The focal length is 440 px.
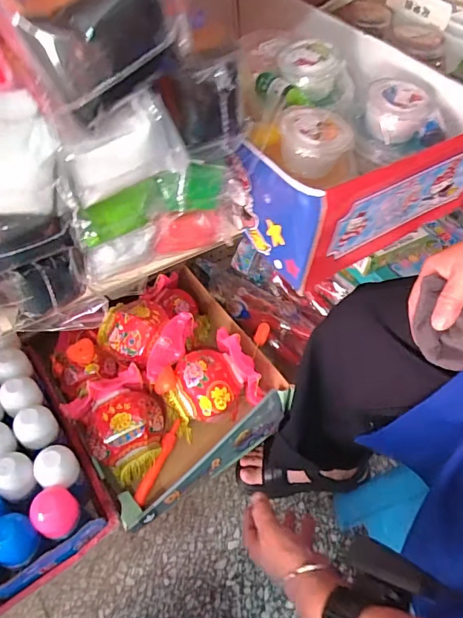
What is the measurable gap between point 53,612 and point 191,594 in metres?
0.221

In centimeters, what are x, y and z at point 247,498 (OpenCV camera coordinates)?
(2.9, 35.2, 82.9)

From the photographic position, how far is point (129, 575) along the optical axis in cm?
75.0

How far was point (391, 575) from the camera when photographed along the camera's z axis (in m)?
0.367

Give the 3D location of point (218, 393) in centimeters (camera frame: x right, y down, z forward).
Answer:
(-1.9, 12.7, 67.2)

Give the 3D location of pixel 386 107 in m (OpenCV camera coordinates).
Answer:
(0.133, -0.173, 0.382)

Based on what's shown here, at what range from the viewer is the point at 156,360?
0.709 meters

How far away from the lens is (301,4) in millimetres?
528

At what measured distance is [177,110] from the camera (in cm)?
27.5

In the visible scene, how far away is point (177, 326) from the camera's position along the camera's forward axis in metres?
0.735

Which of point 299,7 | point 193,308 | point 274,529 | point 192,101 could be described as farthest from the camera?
point 193,308

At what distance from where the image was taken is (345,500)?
810 millimetres

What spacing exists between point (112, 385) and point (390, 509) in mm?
447

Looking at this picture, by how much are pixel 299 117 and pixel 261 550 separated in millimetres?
406

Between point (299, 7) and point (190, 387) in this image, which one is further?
point (190, 387)

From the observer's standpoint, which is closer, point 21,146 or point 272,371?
point 21,146

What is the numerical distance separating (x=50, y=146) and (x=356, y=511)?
76.5 centimetres

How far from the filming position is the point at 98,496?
651 mm

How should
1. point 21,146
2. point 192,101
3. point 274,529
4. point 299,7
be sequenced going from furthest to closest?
1. point 299,7
2. point 274,529
3. point 192,101
4. point 21,146

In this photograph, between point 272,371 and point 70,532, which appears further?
point 272,371

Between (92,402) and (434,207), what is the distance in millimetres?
532

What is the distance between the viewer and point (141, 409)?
66.2 cm

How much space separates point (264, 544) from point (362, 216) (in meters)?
0.331
